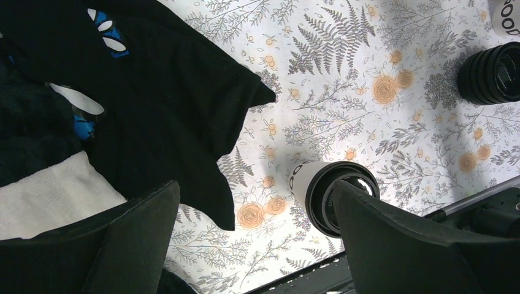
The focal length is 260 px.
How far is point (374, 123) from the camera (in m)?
0.42
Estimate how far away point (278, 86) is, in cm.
38.2
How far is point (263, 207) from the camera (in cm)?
39.6
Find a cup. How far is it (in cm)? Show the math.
Position in the image: (488, 78)
Edges: (488, 49), (488, 104)
Size in pixels = 104 - 49 = 55 px
True size ≈ 8.4 cm
Depth = focal length · true size / size in pixels = 260 · 8.4 / 55 = 39.7 cm
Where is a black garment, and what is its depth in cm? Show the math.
Position in the image: (178, 93)
Edges: (93, 147), (185, 24)
Size in pixels = √((185 - 93)² + (147 - 24)²) = 154 px
True size ≈ 18.4 cm
Depth = focal length · true size / size in pixels = 260 · 18.4 / 154 = 31.1 cm
